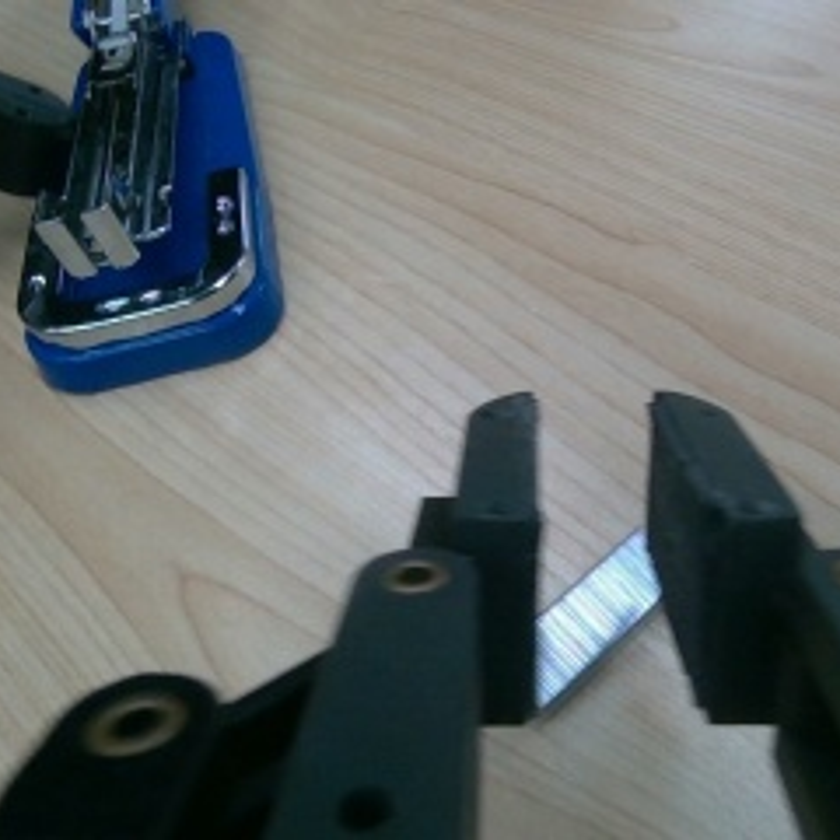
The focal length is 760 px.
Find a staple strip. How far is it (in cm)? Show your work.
Position in the image: (593, 621)
Edge pixels: (564, 595), (613, 645)
Size in pixels = √((613 − 564)² + (645 − 595)²) = 70 px
Physical size ≈ 1.2 cm
Depth = focal length × physical size / size in pixels = 760 × 1.2 / 70 = 13.0 cm
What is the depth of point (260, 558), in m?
0.148
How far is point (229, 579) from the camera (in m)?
0.146
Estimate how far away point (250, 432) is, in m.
0.166
